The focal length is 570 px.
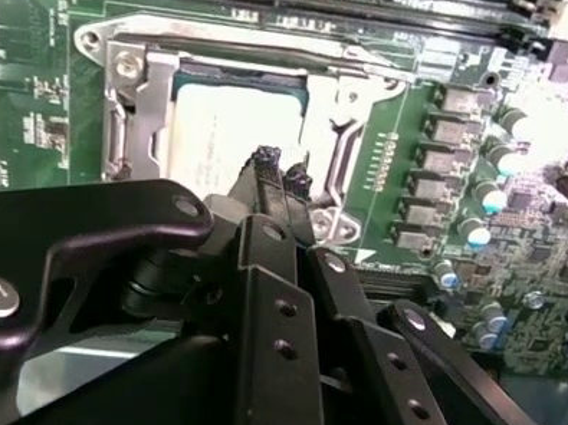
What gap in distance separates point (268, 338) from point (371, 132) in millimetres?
126

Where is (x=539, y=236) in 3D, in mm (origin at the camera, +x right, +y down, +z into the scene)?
(95, 9, 222)

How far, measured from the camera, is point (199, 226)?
0.355 ft

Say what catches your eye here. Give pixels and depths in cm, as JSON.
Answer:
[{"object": "cpu", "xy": [219, 128], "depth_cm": 18.0}, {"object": "cover", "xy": [137, 122], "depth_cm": 17.7}]

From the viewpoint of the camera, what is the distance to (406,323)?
0.117 m

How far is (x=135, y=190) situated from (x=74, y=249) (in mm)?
24

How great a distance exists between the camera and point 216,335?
0.091 m

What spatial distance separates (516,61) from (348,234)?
0.257 ft

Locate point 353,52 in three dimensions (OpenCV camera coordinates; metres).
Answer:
(0.020, -0.048, 0.177)

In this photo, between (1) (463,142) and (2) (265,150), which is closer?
(2) (265,150)

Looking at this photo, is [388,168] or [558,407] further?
[558,407]

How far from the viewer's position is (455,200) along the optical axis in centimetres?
21.1

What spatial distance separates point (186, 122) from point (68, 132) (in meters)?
0.041

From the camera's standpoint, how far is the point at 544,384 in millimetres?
259

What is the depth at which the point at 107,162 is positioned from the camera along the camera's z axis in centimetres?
18.5

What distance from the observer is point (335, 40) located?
177mm

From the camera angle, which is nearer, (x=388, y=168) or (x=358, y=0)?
(x=358, y=0)

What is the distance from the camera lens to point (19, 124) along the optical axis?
0.590ft
